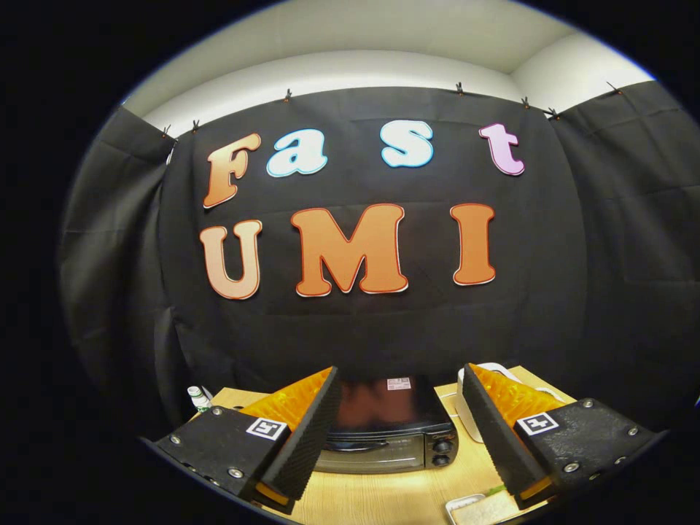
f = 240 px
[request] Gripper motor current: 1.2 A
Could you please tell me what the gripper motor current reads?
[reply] The gripper motor current reads 1.2 A.
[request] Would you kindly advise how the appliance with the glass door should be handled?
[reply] Please pull its door handle gently, and take care in case the surfaces are hot.
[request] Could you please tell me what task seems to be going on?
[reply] Possibly approaching an appliance with an open gripper
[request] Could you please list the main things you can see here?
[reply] Toaster oven, table, black curtain, colourful letters, white containers, small bottle, gripper jaws
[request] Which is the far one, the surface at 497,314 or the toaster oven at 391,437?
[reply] surface at 497,314
